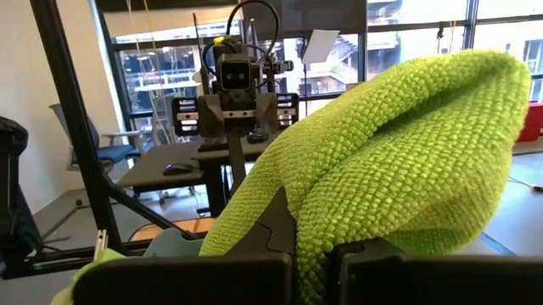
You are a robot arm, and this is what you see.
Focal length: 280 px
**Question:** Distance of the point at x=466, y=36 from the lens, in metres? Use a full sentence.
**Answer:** Seen from the camera, the point at x=466, y=36 lies at a depth of 3.678 m.

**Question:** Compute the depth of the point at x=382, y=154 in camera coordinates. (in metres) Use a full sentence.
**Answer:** From the lens, the point at x=382, y=154 is about 0.080 m away.

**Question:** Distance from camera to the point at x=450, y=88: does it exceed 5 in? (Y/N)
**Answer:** N

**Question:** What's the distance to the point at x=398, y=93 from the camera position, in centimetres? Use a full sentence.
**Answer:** From the lens, the point at x=398, y=93 is about 8.6 cm away.

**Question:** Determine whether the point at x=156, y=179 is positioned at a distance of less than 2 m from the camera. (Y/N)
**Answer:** Y

